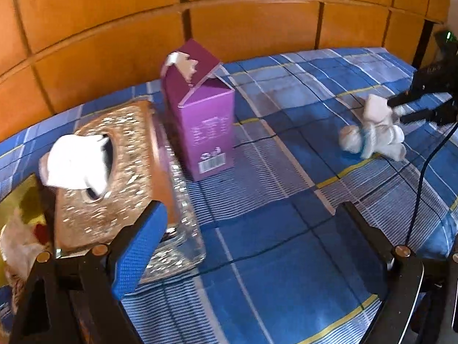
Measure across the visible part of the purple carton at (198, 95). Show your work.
True span ≈ 16.0 cm
Endpoints: (182, 45), (223, 170)
Span in pixels = √((223 − 182)² + (170 − 45)²) = 132 px
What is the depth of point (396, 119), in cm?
33.0
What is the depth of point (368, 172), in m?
0.284
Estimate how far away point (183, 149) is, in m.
0.241
